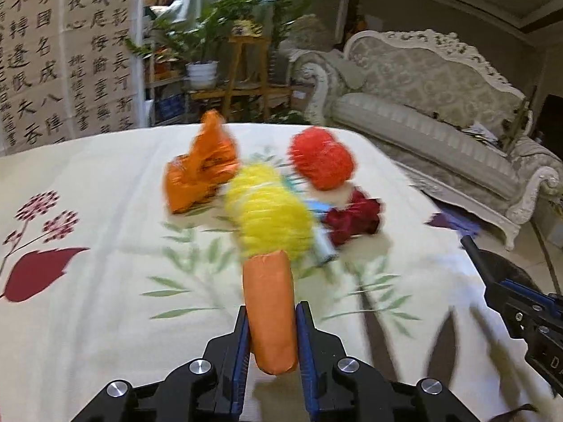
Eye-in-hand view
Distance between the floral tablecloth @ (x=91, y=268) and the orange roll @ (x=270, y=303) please 5.7 in
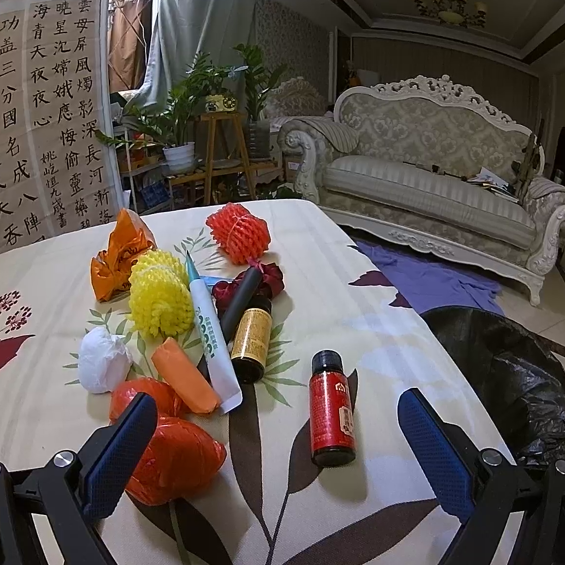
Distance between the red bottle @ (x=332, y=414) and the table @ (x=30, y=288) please 14.8 in
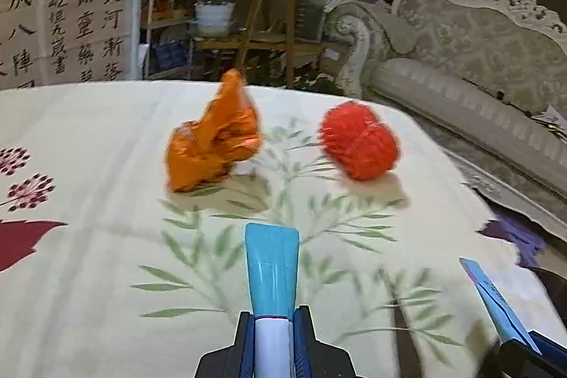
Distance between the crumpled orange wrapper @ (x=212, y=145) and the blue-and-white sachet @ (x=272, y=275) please 5.4 in
